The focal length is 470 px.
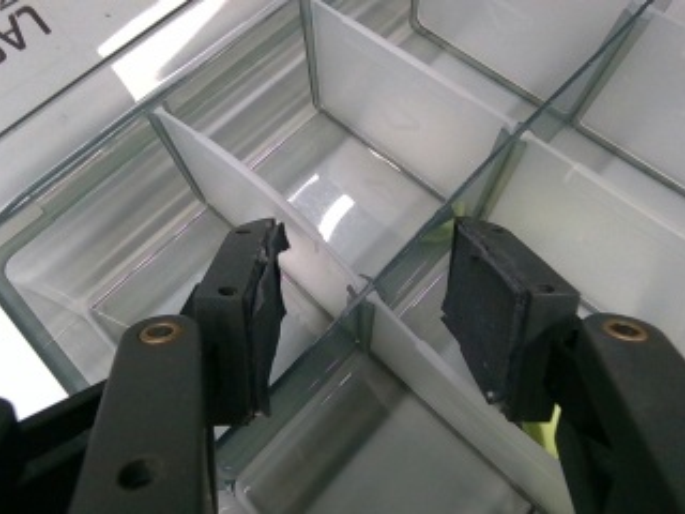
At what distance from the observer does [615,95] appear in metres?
0.131

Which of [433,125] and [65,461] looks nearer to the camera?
[65,461]

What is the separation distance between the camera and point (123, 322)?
12.1 centimetres

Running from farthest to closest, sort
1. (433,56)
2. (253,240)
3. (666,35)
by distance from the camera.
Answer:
(433,56) → (666,35) → (253,240)

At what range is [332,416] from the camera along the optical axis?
0.379 feet

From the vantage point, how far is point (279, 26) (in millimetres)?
117

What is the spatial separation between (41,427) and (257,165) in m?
0.100

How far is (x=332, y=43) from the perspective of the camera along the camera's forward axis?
122 mm

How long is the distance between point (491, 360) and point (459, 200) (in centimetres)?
3.1

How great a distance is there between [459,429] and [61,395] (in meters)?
0.098

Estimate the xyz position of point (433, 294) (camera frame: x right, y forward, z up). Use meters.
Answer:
(0.024, 0.125, -0.010)

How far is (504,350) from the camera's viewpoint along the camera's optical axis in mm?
77

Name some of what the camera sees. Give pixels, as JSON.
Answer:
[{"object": "thin divider", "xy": [234, 193]}]

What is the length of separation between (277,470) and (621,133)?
0.135m

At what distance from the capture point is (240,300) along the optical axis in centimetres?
7.1

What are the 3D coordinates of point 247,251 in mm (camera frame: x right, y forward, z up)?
(-17, 84, 1)

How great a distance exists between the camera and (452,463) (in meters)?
0.111

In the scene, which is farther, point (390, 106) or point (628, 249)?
point (390, 106)
